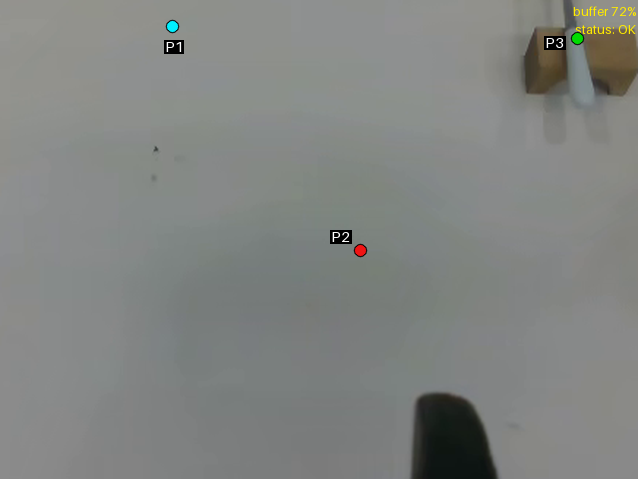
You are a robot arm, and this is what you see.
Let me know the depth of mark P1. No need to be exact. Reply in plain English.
In this image, the depth of mark P1 is roughly 0.59 m.
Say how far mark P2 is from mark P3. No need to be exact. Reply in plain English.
distance from mark P2 to mark P3 is roughly 0.18 m
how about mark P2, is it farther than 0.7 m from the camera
no
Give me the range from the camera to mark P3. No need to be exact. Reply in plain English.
The camera is separated from mark P3 by 0.55 m.
